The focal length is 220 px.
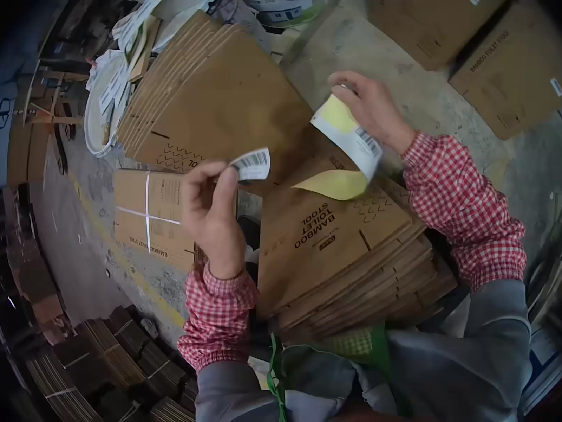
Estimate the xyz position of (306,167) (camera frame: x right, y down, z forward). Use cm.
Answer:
(8.9, -15.4, 75.7)

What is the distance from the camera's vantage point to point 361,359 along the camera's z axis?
206 mm

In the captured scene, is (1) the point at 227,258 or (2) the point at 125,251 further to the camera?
(2) the point at 125,251

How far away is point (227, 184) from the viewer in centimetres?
21.9

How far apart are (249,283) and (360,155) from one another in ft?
0.78

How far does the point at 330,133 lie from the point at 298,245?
0.23m

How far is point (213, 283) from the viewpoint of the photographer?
0.25 metres

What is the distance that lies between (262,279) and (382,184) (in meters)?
0.31

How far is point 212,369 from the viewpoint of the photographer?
0.24 meters

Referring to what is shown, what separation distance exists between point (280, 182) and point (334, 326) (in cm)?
55.4

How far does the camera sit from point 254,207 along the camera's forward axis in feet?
2.69

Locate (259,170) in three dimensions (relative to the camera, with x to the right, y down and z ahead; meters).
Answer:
(-0.022, -0.041, 0.219)

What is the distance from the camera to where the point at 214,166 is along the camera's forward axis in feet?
0.69

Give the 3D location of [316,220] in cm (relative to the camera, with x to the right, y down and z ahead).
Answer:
(7.4, 1.9, 44.3)

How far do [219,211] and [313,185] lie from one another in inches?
10.88

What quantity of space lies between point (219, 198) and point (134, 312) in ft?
5.17

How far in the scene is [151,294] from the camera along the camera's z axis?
112.2 cm

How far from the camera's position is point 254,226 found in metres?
0.82

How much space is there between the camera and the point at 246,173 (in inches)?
9.06
